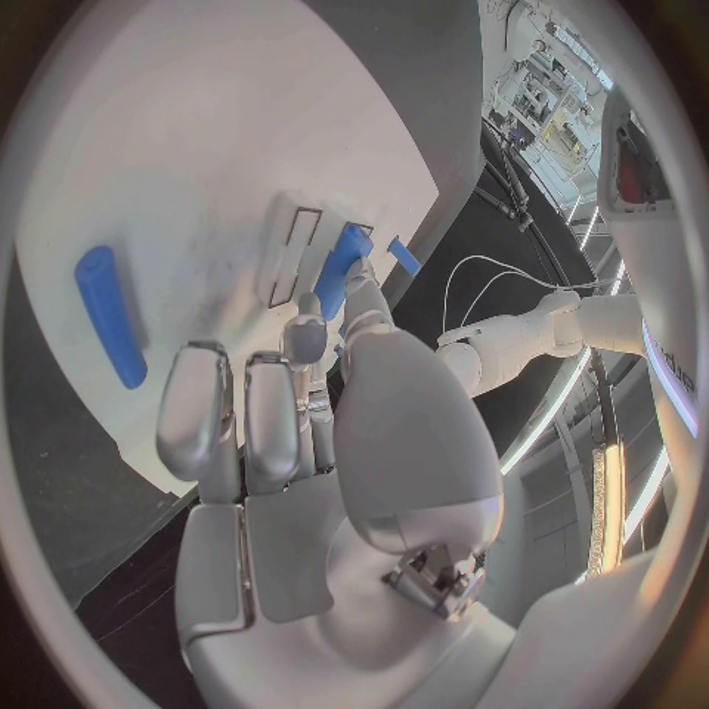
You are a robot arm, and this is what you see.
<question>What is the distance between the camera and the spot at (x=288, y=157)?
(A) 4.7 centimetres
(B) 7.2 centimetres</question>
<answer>(B)</answer>
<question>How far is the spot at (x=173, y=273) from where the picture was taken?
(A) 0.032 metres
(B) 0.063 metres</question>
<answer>(B)</answer>
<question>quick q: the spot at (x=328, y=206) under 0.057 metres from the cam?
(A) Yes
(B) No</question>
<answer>(B)</answer>
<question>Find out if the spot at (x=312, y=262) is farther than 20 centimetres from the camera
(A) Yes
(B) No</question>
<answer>(B)</answer>
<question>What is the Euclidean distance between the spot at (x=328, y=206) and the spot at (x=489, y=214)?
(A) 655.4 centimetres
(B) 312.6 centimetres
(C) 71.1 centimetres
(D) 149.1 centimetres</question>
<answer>(C)</answer>
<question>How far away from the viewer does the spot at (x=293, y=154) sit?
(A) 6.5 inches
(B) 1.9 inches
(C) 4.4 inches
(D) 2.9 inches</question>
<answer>(D)</answer>
